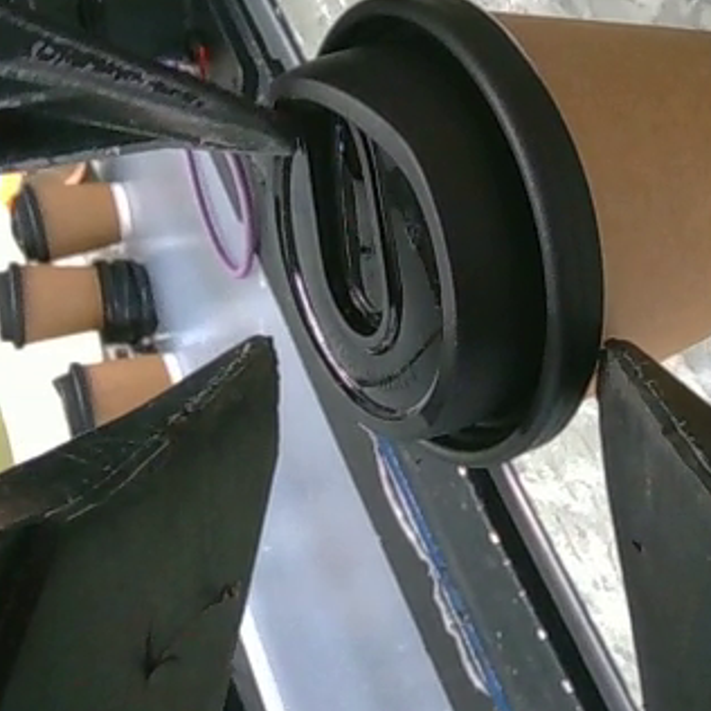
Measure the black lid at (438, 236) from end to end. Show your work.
Physical size ≈ 8.2 cm
Opposite edges: (371, 0), (502, 460)
Apparent size = √((502 − 371)² + (460 − 0)²) = 478 px
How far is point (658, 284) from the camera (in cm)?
14.9
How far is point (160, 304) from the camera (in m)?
0.853
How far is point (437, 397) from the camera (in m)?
0.141
